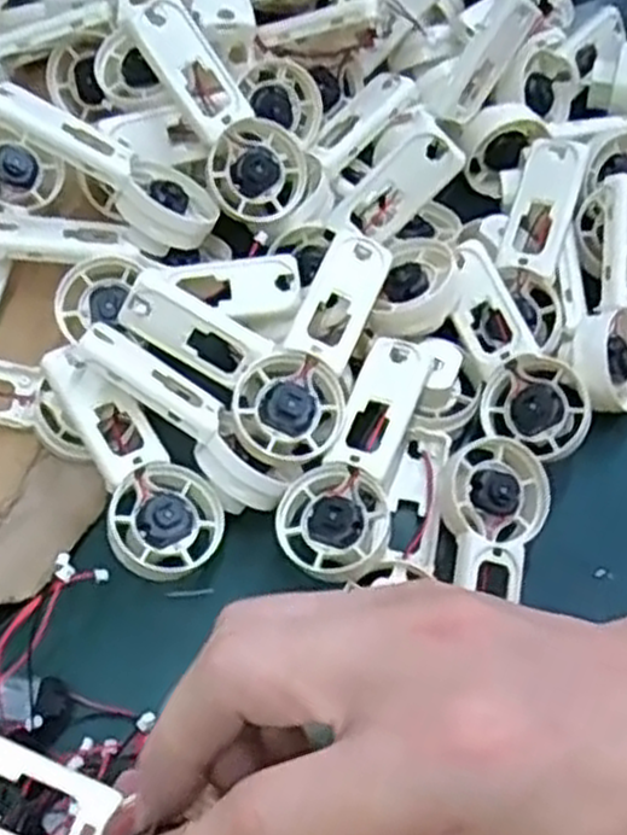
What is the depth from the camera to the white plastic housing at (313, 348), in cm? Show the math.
Edge pixels: (372, 240), (260, 463)
True size across the view: about 9.3 cm
Apparent size = sqrt((372 - 260)^2 + (463 - 240)^2) = 250 px
Focal length: about 940 px
Depth = focal length * true size / apparent size = 940 * 9.3 / 250 = 35.0 cm
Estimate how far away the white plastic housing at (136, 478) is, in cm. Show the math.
Edge pixels: (41, 364), (209, 561)
True size across the view: about 9.3 cm
Apparent size = sqrt((209 - 41)^2 + (561 - 364)^2) = 259 px
Depth = focal length * true size / apparent size = 940 * 9.3 / 259 = 33.8 cm
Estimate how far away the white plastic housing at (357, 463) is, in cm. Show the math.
Edge pixels: (375, 340), (319, 581)
True size across the view: about 9.2 cm
Apparent size = sqrt((375 - 319)^2 + (581 - 340)^2) = 247 px
Depth = focal length * true size / apparent size = 940 * 9.2 / 247 = 35.0 cm
